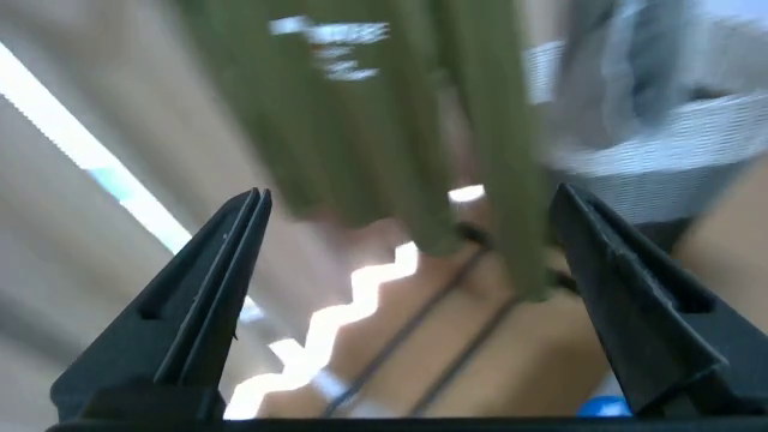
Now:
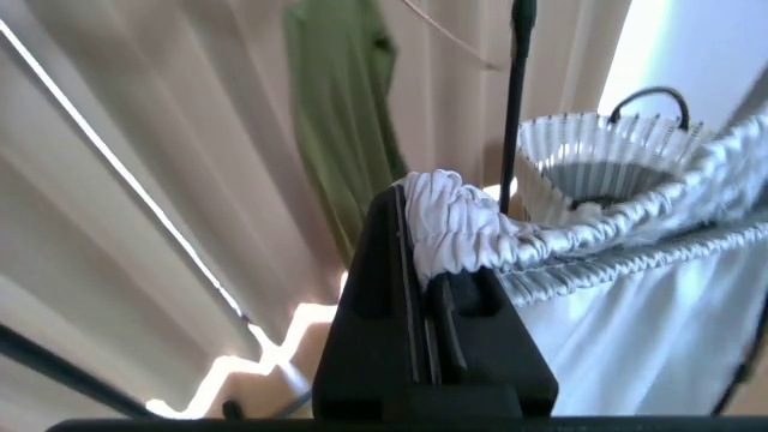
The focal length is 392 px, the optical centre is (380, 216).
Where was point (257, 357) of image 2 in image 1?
[288, 369]
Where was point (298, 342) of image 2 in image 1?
[331, 346]
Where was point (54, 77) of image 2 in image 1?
out of view
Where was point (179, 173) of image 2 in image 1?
[160, 164]
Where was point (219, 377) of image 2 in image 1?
[251, 401]
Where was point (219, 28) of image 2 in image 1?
[168, 4]
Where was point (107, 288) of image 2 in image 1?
[111, 304]
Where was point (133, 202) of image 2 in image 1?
[119, 201]
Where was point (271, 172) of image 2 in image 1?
[256, 154]
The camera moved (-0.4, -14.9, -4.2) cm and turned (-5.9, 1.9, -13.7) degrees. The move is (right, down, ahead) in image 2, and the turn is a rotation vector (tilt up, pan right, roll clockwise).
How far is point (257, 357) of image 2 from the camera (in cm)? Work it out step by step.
Same point in image 1: (288, 369)
Lens distortion: small
With the camera's turn undone = (288, 369) rotated by (5.9, -1.9, 13.7) degrees = (249, 299)
Disparity in y = 299 − 357 = -58 px
Pixels from centre = 299 − 216 = 83 px
Depth = (focal length × move down − pixels from centre × move ahead) / disparity = (392 × (-14.9) − 83 × (-4.2)) / (-58) = (-5840.8 − (-348.6)) / (-58) = -5492.2 / (-58) = 94.7 cm
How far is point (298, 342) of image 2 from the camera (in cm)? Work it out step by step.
Same point in image 1: (331, 346)
Lens distortion: small
With the camera's turn undone = (331, 346) rotated by (5.9, -1.9, 13.7) degrees = (295, 287)
Disparity in y = 287 − 342 = -55 px
Pixels from centre = 287 − 216 = 71 px
Depth = (focal length × move down − pixels from centre × move ahead) / disparity = (392 × (-14.9) − 71 × (-4.2)) / (-55) = (-5840.8 − (-298.2)) / (-55) = -5542.6 / (-55) = 100.8 cm
